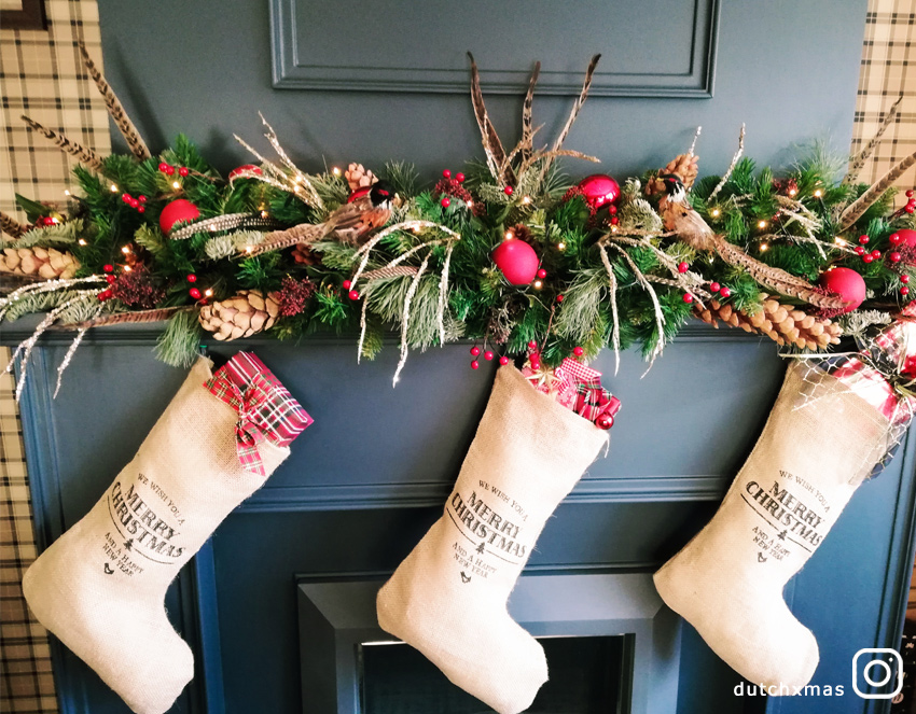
In the real scene, the spot at pixel 360,528 and the christmas stocking at pixel 781,520 are separated by 651 mm, point to point.
The z-distance from the camera to the plaid ribbon bow at pixel 258,407 is 930 mm.
The range from the camera to the pinecone at pixel 776,323 is 893 mm.
